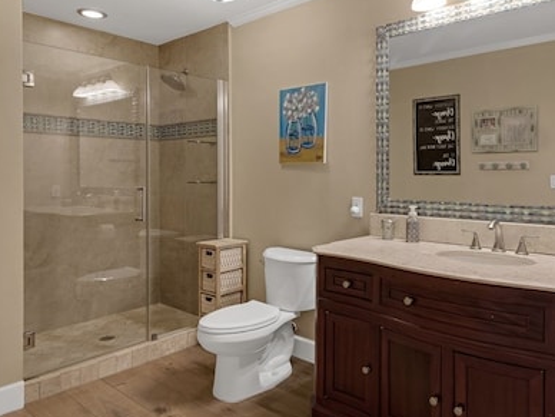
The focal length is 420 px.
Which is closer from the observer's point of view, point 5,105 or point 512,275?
point 512,275

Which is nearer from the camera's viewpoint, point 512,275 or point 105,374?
point 512,275

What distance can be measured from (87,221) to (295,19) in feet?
7.15

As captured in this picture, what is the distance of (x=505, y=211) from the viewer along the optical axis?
1.98m

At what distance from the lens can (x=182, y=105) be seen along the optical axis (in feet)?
11.5

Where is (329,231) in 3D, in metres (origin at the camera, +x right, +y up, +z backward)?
(0.36, -0.15, -2.80)

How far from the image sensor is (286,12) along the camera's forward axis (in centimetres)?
294

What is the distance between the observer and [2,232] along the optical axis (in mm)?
2384

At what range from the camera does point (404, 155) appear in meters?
2.35

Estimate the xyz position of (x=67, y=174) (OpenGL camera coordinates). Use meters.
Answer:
(-1.52, 0.26, -3.20)

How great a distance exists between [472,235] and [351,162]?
0.88 meters

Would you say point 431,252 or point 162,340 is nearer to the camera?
point 431,252

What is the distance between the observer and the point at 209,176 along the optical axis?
11.5 ft

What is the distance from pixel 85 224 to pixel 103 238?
6.9 inches

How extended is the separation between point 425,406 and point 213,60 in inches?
116

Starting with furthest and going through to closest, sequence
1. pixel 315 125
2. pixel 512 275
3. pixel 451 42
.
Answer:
pixel 315 125, pixel 451 42, pixel 512 275

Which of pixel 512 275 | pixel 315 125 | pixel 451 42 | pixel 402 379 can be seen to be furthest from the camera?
pixel 315 125

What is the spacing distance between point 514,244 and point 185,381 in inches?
82.2

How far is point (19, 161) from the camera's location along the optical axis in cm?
242

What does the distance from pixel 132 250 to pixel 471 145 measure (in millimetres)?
2638

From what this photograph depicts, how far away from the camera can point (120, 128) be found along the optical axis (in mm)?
3450

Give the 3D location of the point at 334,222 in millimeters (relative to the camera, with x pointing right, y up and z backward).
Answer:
(382, -89, -2769)

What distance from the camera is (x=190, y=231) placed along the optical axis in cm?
359
